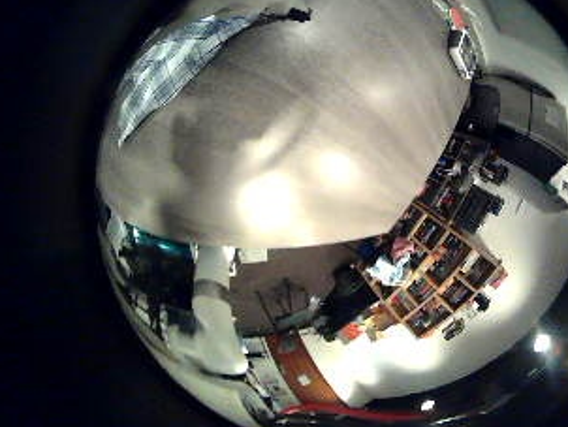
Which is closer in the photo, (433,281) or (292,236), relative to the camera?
(292,236)

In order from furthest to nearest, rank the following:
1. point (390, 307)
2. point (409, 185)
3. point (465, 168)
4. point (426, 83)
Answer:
point (390, 307)
point (465, 168)
point (409, 185)
point (426, 83)

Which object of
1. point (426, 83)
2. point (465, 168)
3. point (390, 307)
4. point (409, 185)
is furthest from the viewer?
point (390, 307)

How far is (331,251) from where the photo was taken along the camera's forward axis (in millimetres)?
1679

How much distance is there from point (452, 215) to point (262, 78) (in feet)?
6.642

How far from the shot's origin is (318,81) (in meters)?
0.157

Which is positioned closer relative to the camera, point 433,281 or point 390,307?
point 433,281

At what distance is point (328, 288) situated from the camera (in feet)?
7.632

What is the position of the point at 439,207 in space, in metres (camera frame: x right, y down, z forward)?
(1.901, 0.011, 1.047)

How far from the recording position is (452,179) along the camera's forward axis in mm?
881

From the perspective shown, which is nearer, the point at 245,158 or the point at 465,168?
the point at 245,158

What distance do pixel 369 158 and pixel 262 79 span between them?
0.251m

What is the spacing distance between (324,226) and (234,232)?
201 millimetres

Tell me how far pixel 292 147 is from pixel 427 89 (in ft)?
1.247

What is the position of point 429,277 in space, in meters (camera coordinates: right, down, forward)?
(1.641, 0.927, 1.045)

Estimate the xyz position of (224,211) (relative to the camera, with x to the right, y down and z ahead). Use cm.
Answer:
(-11.0, -0.1, 27.3)

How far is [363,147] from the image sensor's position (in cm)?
23.0

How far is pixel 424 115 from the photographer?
0.177 meters

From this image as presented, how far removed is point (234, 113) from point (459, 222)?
7.249ft

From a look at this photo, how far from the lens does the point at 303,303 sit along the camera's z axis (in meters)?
2.439

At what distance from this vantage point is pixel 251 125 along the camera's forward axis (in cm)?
19.4

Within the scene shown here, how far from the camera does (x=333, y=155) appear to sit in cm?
23.4

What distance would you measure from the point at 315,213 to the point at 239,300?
215.9cm
